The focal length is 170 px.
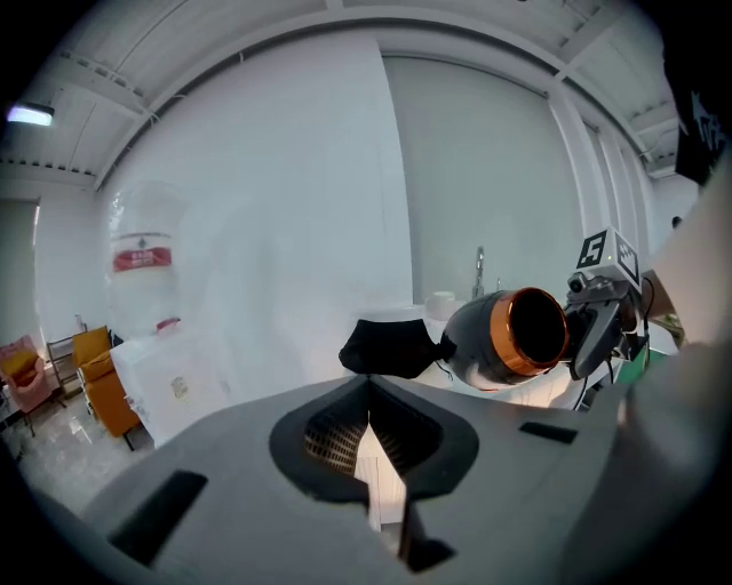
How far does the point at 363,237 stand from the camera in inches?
25.54

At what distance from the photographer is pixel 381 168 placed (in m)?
0.61

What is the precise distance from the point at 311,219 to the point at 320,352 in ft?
1.83

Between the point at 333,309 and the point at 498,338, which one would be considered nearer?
the point at 498,338

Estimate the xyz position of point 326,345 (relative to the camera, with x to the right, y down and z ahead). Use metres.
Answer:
(-0.171, 0.230, 0.706)

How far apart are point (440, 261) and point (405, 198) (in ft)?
1.00

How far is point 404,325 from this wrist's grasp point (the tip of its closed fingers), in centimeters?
49.7

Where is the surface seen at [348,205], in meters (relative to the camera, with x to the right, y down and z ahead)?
(-0.073, -0.342, 0.636)

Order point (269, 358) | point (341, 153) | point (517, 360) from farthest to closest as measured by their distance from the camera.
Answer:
point (269, 358) → point (341, 153) → point (517, 360)

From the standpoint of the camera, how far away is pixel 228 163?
2.043 feet

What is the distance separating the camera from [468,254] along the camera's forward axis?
705 millimetres

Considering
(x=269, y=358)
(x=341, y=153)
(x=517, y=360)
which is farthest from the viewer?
(x=269, y=358)

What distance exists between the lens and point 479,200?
687 mm

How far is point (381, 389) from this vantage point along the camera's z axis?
0.09 m

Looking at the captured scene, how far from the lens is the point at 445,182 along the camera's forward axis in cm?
69.5

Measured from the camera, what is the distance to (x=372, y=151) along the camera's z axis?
60.6cm

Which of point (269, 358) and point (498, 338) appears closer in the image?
point (498, 338)

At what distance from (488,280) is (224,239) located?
125.6 centimetres

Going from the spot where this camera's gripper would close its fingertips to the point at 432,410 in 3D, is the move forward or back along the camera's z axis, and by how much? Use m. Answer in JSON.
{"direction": "back", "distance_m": 0.048}

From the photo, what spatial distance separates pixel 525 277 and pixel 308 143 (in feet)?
4.01

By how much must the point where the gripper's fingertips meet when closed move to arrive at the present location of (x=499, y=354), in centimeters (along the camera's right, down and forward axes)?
(7.7, -1.3, -1.9)

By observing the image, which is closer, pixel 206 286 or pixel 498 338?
pixel 498 338

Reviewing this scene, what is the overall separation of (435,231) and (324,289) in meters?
0.54

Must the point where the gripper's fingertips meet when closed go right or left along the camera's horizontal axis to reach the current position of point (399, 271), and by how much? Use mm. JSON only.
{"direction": "right", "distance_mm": 120}

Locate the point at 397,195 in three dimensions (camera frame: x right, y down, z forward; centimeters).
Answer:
(12.1, -37.9, 62.5)

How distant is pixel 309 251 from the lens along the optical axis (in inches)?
26.07

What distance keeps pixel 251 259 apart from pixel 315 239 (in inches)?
12.31
